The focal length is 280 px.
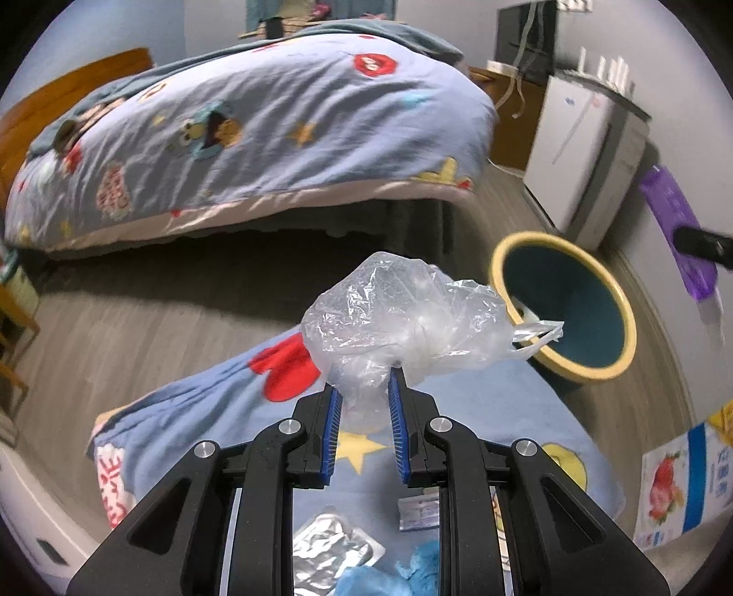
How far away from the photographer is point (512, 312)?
289 mm

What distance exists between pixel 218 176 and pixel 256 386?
401mm

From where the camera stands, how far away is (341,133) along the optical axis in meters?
0.37

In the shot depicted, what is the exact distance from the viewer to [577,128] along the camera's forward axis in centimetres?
57.9

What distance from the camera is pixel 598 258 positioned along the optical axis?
2.585ft

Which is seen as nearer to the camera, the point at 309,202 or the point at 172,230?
the point at 309,202

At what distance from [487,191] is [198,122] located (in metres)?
1.03

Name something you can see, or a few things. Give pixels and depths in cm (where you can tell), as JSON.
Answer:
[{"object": "foil blister pack", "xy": [334, 554]}, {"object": "small sachet", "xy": [419, 513], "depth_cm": 18.9}, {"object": "blue cartoon-print cloth", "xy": [206, 403], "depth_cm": 23.5}, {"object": "bin", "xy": [613, 366]}, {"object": "printed carton", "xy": [683, 487]}, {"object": "purple bottle", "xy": [672, 196]}]

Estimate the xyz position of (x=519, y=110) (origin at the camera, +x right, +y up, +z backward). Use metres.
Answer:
(0.711, 0.898, -0.948)

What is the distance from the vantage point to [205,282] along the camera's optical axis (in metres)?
0.66

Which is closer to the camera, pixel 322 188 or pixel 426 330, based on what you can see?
pixel 426 330

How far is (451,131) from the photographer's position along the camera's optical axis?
30.9 centimetres

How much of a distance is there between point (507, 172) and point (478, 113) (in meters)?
1.08

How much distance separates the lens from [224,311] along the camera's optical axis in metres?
0.61

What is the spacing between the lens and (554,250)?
0.39 m

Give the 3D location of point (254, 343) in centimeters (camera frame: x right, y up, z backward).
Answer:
(-23.7, -8.5, -56.1)

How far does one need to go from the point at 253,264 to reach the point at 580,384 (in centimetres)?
73.4

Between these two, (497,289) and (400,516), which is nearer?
(400,516)
